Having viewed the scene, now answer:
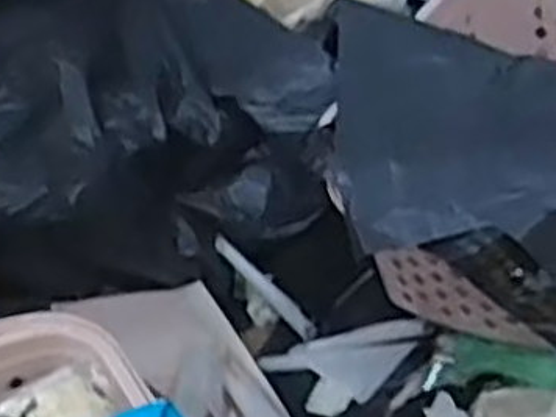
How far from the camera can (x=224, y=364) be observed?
1021 millimetres

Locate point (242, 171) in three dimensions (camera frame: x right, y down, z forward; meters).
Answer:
(-0.039, -0.041, 1.106)

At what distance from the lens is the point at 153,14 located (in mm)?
1127

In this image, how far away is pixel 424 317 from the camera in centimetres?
106.3

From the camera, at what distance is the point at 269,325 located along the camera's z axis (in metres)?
1.119

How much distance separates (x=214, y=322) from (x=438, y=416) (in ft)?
0.917

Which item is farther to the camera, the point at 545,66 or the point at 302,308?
the point at 302,308

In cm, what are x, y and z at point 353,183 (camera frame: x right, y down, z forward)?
(6.7, -2.2, 91.3)

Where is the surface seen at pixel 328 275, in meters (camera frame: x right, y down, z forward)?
(0.055, 0.073, 1.102)

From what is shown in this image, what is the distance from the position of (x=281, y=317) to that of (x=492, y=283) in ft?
1.056

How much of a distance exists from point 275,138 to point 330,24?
133 millimetres

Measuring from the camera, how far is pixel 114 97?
104.8 cm

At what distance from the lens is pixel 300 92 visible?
1.068m

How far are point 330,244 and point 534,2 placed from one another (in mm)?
378

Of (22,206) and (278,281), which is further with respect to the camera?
(278,281)

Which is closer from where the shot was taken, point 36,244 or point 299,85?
point 36,244

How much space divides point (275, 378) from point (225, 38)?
0.376 metres

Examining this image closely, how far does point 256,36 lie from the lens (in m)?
1.115

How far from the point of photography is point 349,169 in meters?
0.924

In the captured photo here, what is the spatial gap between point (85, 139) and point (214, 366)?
264 millimetres

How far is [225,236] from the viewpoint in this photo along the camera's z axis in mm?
1112
